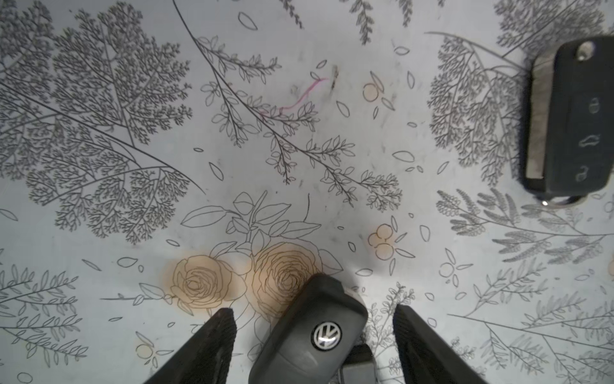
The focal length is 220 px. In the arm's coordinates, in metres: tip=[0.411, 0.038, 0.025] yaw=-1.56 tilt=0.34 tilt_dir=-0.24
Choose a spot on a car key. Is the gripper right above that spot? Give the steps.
Car key: at (557, 155)
Spot straight below the gripper: (310, 315)
Gap right in the image ≈ 0.110 m
Gap up in the image ≈ 0.065 m
Image right, in the arm's axes = (cos(yaw), sin(yaw)) = (cos(-1.56), sin(-1.56)) = (0.011, -1.000)
Image up, in the arm's axes = (-sin(yaw), cos(yaw)) = (1.000, 0.011)
Move = gap right · image right + gap up · image up = 0.110 · (0.011, -1.000) + 0.065 · (1.000, 0.011) = (0.066, -0.109) m
New position = tip + move = (0.411, 0.038) + (0.066, -0.109) = (0.477, -0.071) m
Distance to move = √(0.066² + (-0.109)²) = 0.127 m
Lined up (within 0.02 m)? 0.127 ≥ 0.02, so no
